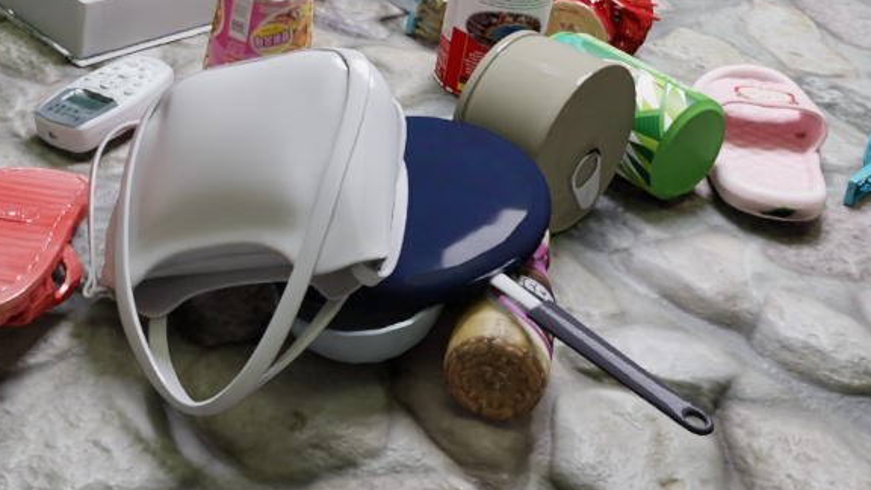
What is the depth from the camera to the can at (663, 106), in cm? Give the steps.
Edges: (550, 35), (725, 127)
Actual size across the view ≈ 15.2 cm
Size in pixels = √((725 - 550)² + (127 - 35)²) = 198 px
Focal length ≈ 1390 px
Depth = focal length · actual size / size in pixels = 1390 · 15.2 / 198 = 106.7 cm
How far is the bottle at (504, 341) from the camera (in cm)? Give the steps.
Edges: (544, 236), (473, 414)
Actual size across the view ≈ 11.7 cm
Size in pixels = √((544 - 473)² + (414 - 236)²) = 192 px
Depth = focal length · actual size / size in pixels = 1390 · 11.7 / 192 = 84.7 cm
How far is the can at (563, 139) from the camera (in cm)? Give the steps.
Edges: (492, 47), (609, 184)
Actual size across the view ≈ 12.7 cm
Size in pixels = √((609 - 492)² + (184 - 47)²) = 180 px
Depth = focal length · actual size / size in pixels = 1390 · 12.7 / 180 = 98.1 cm
